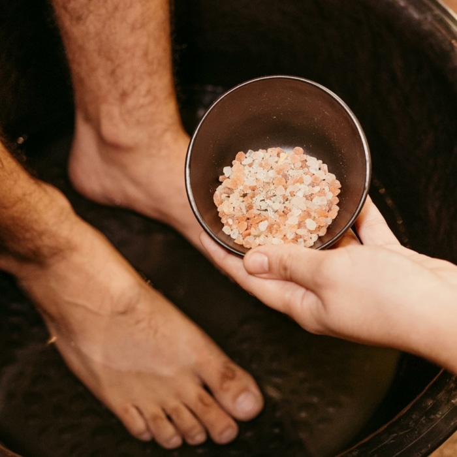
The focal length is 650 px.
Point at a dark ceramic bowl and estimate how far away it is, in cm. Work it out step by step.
Position in the image: (286, 130)
Edges: (188, 150), (365, 140)
Size in the image = √((365 − 188)² + (150 − 140)²) = 177 px
True size ≈ 11.5 cm
Distance from the camera = focal length × true size / size in the image = 650 × 11.5 / 177 = 42.2 cm
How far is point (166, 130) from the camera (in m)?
0.498
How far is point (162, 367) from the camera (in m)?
0.493
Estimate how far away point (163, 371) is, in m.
0.494
